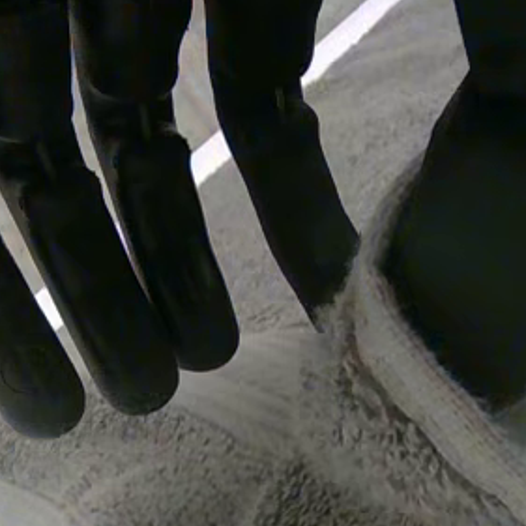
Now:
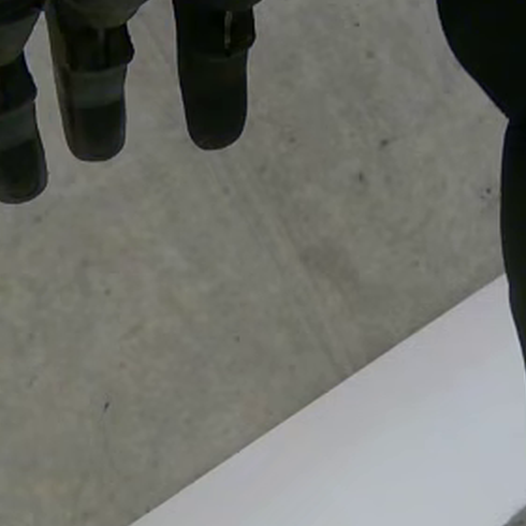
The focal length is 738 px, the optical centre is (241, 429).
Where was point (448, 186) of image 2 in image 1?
out of view
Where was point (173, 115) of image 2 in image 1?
out of view
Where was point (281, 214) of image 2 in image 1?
out of view
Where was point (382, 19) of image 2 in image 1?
out of view
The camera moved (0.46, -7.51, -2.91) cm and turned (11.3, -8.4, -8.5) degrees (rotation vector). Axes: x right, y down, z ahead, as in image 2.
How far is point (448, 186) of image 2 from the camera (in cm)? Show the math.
In image 1: out of view, so can't triangulate
Depth ≈ 69.9 cm
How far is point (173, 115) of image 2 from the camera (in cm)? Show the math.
In image 1: out of view, so can't triangulate
Depth ≈ 62.2 cm
